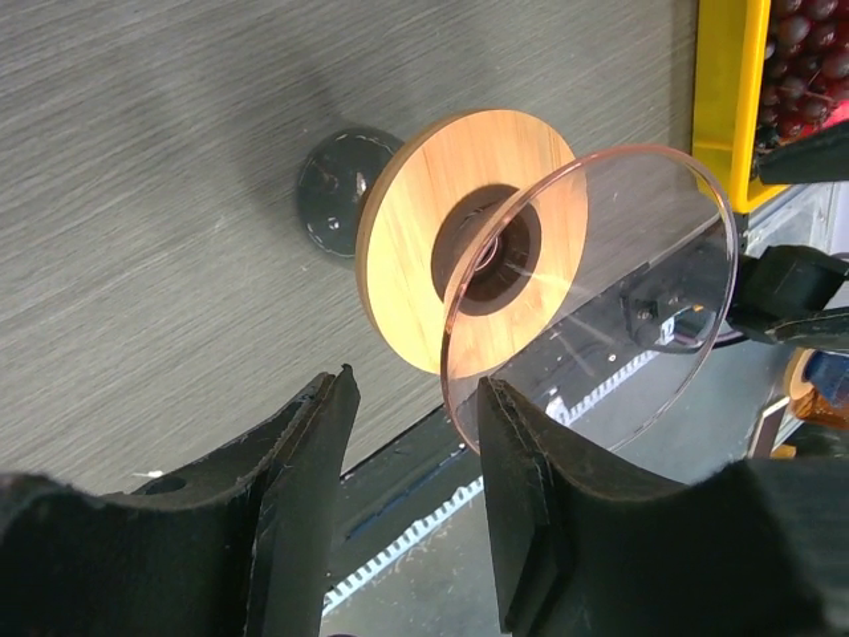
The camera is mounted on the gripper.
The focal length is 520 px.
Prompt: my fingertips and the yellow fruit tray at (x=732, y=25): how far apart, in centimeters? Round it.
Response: roughly 44cm

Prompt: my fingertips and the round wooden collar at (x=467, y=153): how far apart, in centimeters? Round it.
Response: roughly 10cm

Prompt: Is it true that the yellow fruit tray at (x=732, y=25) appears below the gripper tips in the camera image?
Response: no

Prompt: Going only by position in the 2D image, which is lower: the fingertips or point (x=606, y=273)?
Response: the fingertips

